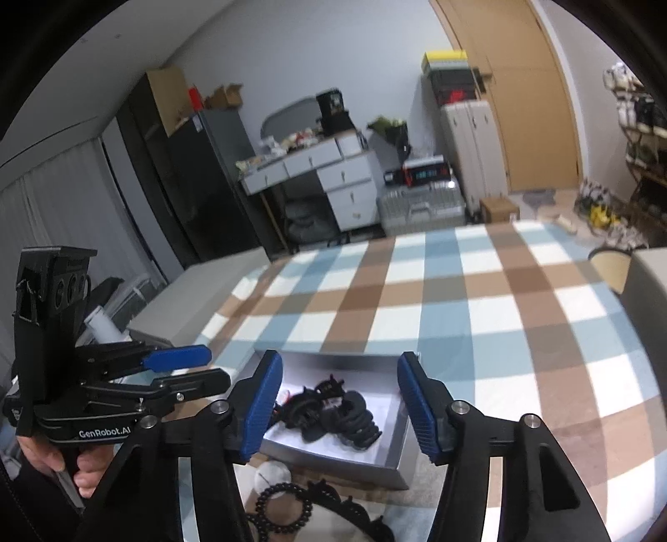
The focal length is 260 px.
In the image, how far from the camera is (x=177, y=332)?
430 mm

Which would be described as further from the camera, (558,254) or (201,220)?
(201,220)

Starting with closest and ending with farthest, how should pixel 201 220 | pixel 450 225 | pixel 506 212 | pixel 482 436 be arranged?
pixel 482 436
pixel 506 212
pixel 450 225
pixel 201 220

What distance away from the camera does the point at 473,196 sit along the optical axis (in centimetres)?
130.5

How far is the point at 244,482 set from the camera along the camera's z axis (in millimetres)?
192

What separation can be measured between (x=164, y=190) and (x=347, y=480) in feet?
9.235

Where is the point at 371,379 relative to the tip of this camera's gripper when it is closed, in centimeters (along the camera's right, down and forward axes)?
(2.8, 4.7, 10.0)

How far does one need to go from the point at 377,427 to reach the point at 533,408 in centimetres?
14.4

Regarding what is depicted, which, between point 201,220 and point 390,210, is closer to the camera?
point 390,210

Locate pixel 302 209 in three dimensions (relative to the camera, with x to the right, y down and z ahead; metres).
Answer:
(-0.298, -0.629, 1.934)

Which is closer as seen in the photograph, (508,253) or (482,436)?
(482,436)

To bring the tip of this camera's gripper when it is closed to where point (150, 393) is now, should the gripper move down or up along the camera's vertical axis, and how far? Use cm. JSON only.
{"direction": "down", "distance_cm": 2.2}

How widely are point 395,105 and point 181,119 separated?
1906mm

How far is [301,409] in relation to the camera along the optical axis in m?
0.209

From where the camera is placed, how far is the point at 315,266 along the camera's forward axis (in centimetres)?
56.2

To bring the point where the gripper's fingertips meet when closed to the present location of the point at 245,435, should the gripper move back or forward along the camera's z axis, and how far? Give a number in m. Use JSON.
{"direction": "back", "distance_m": 0.063}

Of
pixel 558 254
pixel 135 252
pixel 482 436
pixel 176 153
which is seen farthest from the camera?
pixel 135 252

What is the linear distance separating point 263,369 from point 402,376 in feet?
0.195

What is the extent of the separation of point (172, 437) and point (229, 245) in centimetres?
230.9

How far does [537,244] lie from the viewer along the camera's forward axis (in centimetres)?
34.1

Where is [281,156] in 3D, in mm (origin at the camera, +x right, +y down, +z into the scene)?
(-402, -908, 1559)

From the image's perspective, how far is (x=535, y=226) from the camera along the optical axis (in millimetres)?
388

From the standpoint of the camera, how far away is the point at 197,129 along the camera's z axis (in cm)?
147.7

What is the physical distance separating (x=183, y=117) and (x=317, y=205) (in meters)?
1.629

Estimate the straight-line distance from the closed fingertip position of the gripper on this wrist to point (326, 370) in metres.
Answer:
0.126

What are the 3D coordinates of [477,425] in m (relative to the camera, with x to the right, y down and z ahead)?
(0.042, 0.042, 0.063)

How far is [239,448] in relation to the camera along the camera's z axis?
6.2 cm
